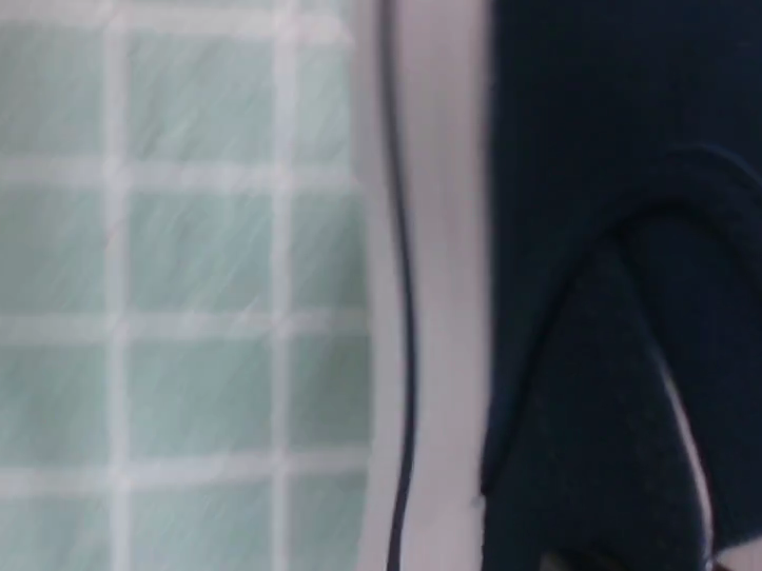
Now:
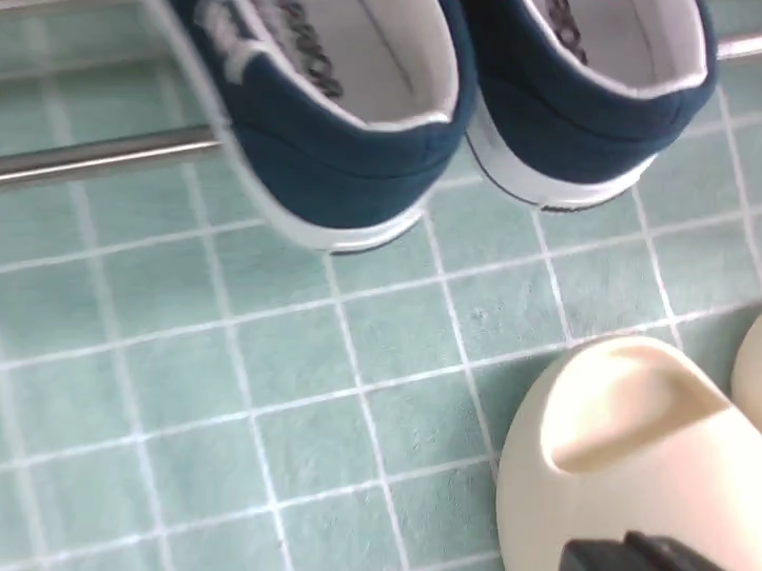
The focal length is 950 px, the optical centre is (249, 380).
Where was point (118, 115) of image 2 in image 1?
out of view
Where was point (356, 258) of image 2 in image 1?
out of view
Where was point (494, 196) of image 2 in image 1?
out of view
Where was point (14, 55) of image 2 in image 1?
out of view
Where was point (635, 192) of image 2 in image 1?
out of view
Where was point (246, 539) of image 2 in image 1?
[65, 227]
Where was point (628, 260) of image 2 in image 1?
out of view
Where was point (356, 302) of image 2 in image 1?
out of view
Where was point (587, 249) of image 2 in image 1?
out of view
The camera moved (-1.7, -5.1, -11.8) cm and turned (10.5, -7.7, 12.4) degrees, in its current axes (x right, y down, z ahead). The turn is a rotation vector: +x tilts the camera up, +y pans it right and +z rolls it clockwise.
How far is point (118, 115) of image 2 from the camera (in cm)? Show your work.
Match in image 1: out of view, so can't triangulate
Depth ≈ 40.6 cm
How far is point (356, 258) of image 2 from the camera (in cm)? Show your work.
Match in image 1: out of view, so can't triangulate
Depth ≈ 41.1 cm
